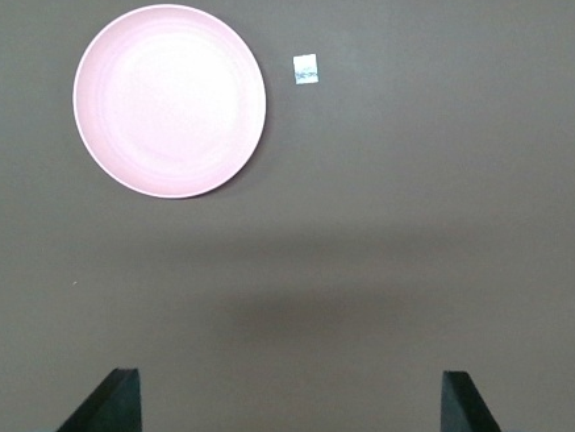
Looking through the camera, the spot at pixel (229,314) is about 23.1 inches away.
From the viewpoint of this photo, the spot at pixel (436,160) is 21.6 inches away.
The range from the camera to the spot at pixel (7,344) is 23.8 inches.
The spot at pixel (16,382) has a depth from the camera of 24.1 inches.
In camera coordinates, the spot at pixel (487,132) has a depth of 21.4 inches.
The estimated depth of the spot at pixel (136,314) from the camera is 23.3 inches.
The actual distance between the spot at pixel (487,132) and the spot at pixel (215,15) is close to 12.6 inches.
